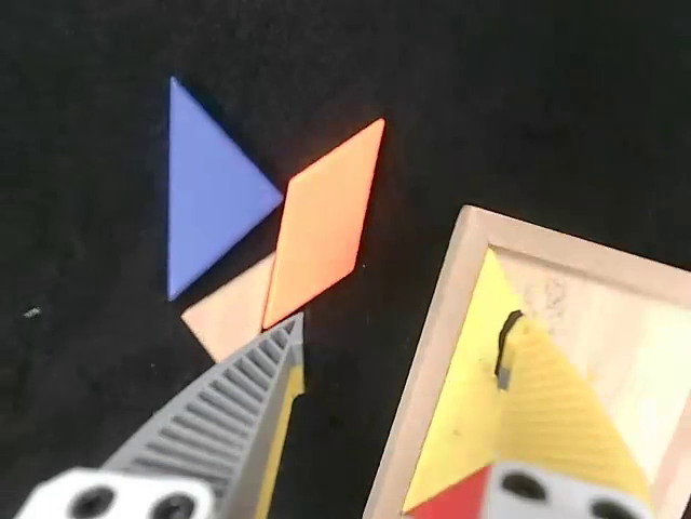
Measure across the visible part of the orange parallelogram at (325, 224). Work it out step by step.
True size ≈ 2.6 cm
Edges: (282, 215), (362, 232)
Apparent size = √((362 − 282)² + (232 − 215)²) = 82 px
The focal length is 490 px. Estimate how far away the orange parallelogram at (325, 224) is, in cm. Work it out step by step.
Distance from the camera = focal length × true size / apparent size = 490 × 2.6 / 82 = 15.5 cm
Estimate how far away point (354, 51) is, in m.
0.149
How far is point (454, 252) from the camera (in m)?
0.159
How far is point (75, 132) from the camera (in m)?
0.143
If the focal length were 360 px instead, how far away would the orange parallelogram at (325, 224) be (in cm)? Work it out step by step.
Distance from the camera = focal length × true size / apparent size = 360 × 2.6 / 82 = 11.4 cm
